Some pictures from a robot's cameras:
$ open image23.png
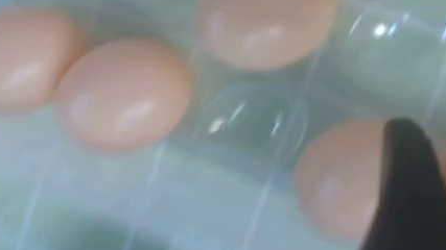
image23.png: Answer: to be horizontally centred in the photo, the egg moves right.
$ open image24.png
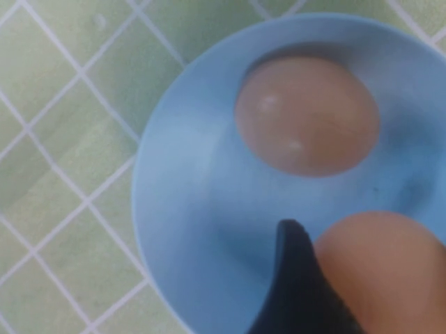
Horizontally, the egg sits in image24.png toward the right.
